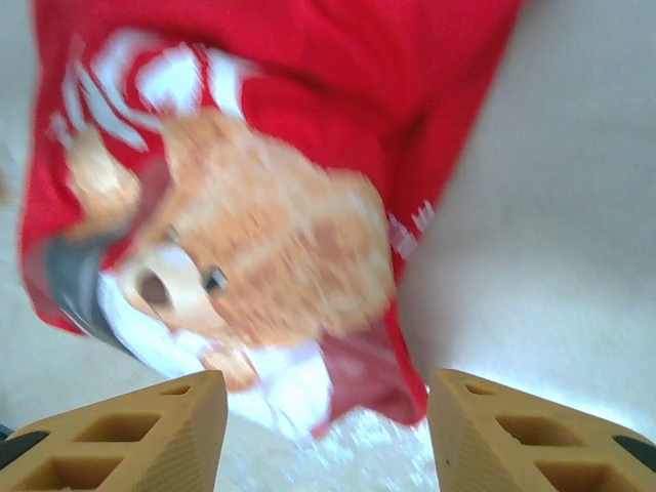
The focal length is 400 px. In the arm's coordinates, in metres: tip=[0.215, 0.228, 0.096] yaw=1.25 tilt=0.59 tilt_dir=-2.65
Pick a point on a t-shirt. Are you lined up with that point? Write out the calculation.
T-shirt: pixel (379, 358)
Where the gripper would land: (384, 339)
Error right in the picture ≈ -0.003 m
Error up in the picture ≈ -0.007 m
Picture right, in the arm's axes = (cos(yaw), sin(yaw)) = (cos(1.25), sin(1.25)) = (0.315, 0.949)
Picture up, in the arm's axes = (-sin(yaw), cos(yaw)) = (-0.949, 0.315)
Move = error right · picture right + error up · picture up = -0.003 · (0.315, 0.949) + (-0.007) · (-0.949, 0.315) = (0.006, -0.005) m
Target = tip + move = (0.215, 0.228) + (0.006, -0.005) = (0.221, 0.223) m
Length of the move = √(0.006² + (-0.005)²) = 0.008 m
Lined up (within 0.02 m)? 0.008 < 0.02, so yes
